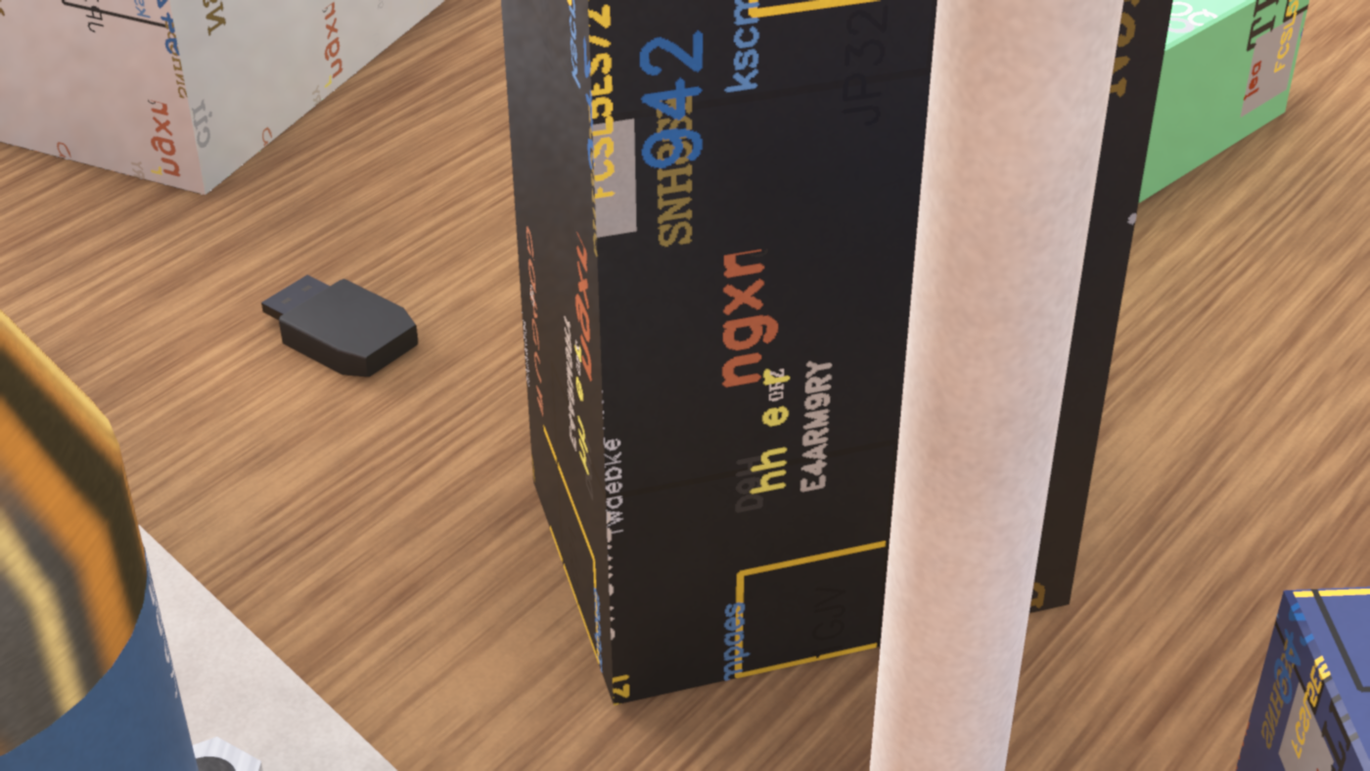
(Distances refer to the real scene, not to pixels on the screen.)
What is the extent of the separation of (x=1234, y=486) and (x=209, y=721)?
204 millimetres

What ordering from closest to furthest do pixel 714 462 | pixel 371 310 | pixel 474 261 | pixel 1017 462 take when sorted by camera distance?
pixel 1017 462, pixel 714 462, pixel 371 310, pixel 474 261

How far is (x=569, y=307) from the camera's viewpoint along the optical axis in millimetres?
300

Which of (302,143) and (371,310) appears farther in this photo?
(302,143)

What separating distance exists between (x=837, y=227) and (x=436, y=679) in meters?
0.115

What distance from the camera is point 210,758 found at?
289mm

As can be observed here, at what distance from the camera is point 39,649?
0.181 m

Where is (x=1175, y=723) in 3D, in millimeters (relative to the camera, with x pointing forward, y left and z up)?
(325, -86, -59)

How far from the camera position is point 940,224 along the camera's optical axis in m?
0.141

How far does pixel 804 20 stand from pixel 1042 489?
0.117 m

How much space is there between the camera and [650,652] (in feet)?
1.057

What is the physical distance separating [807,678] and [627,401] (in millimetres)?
75

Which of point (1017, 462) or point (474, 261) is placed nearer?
point (1017, 462)

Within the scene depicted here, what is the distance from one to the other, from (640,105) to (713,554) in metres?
0.088

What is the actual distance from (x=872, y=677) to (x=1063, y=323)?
0.646 ft

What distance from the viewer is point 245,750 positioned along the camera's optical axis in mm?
301

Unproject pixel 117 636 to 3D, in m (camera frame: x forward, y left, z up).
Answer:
(0.193, 0.059, -0.026)

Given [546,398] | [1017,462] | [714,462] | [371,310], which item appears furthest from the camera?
[371,310]

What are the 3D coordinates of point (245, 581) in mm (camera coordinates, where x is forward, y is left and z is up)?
(354, 83, -37)

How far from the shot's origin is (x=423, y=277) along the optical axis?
0.435 m

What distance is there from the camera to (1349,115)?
1.621 feet

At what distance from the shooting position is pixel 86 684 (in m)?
0.189

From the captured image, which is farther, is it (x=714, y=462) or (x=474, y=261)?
(x=474, y=261)
